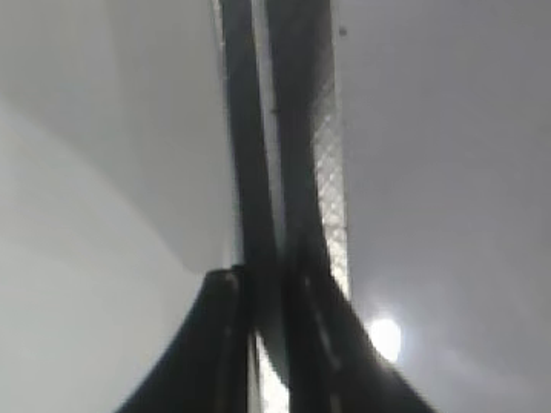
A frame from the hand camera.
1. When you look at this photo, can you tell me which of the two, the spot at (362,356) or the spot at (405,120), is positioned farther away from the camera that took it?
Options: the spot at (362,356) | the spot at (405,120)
the spot at (405,120)
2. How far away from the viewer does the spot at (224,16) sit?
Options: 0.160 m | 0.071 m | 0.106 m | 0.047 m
0.106 m
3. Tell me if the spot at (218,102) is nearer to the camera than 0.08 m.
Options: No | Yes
No
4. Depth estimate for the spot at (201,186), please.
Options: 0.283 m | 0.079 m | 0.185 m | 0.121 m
0.121 m
